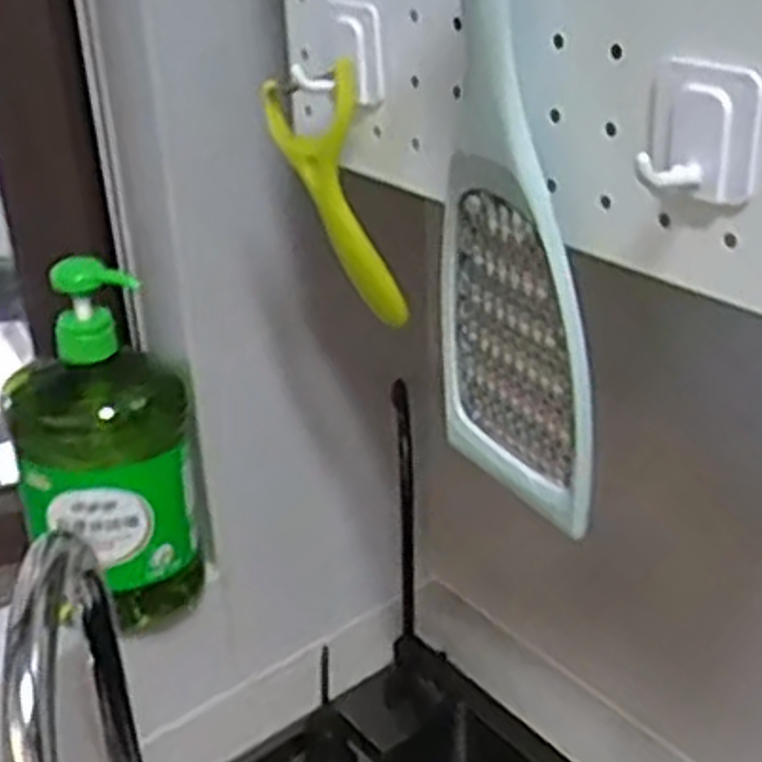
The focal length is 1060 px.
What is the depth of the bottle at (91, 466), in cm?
72.5
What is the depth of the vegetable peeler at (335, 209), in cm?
55.8
